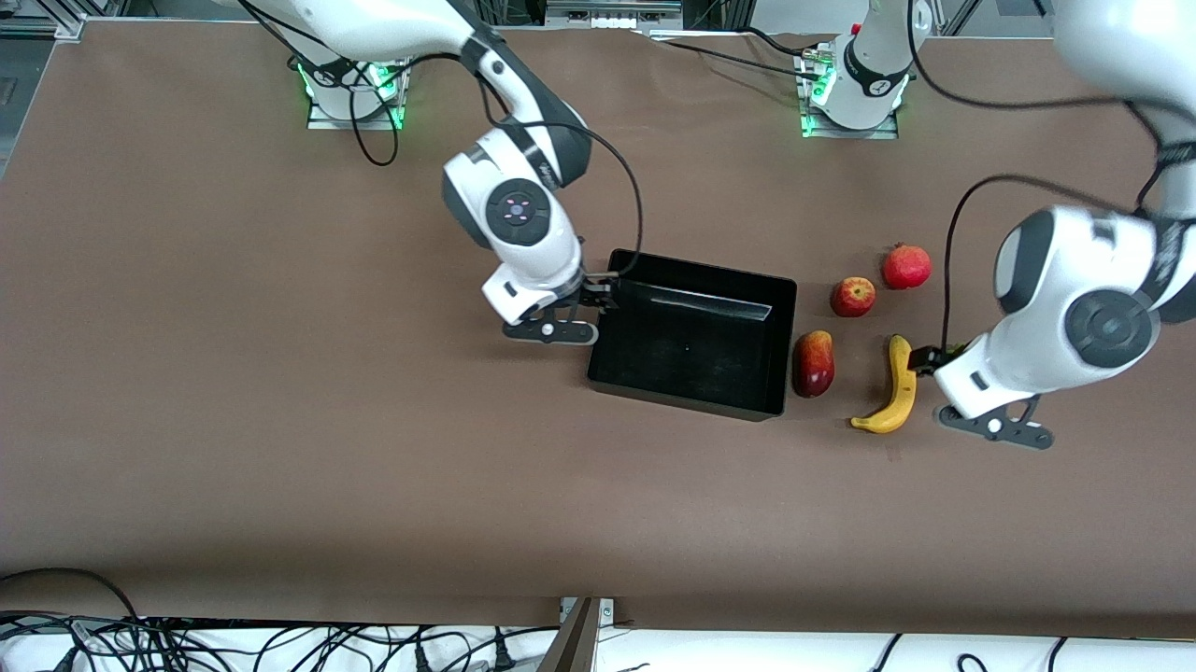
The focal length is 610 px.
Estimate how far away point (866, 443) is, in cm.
104.6
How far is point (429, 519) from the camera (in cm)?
101.0
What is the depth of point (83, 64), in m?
1.30
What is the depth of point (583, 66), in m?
1.30
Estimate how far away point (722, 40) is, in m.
1.33
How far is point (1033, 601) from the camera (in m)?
0.97
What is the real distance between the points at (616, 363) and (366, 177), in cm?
62.8
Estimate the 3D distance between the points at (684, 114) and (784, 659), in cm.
102.0
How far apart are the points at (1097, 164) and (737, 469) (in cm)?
97.9
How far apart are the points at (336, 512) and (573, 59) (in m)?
1.01
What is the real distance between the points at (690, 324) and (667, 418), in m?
0.18
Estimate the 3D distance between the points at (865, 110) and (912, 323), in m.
0.44
